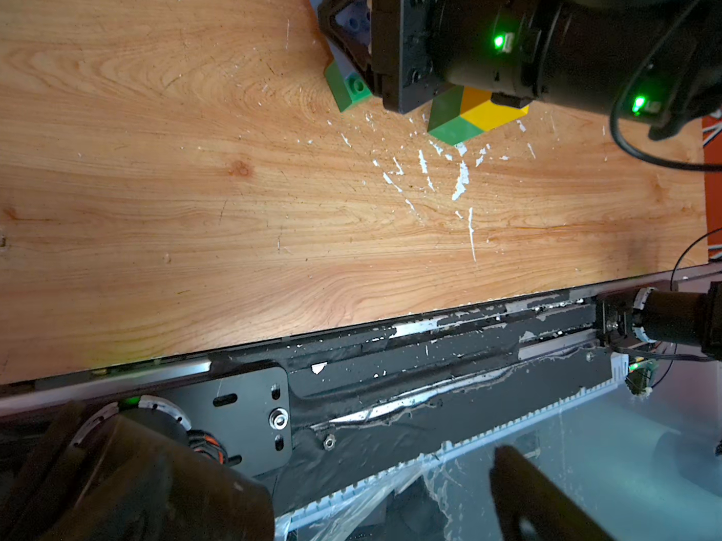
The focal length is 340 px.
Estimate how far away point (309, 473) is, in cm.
26.0
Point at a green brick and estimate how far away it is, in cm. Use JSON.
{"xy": [350, 91], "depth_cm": 25.2}
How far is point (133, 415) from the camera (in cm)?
19.4
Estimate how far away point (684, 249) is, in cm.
52.0
